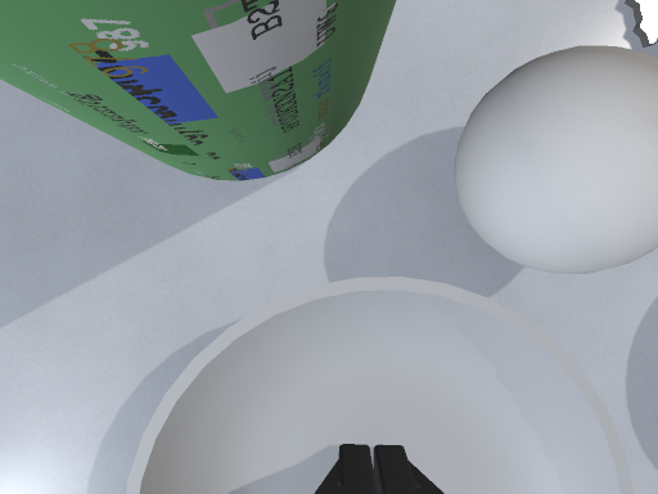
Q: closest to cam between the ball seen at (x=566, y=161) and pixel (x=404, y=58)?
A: The ball seen at (x=566, y=161)
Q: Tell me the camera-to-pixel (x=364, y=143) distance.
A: 11.5 centimetres
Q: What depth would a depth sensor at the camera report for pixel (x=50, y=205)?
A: 11.3 centimetres
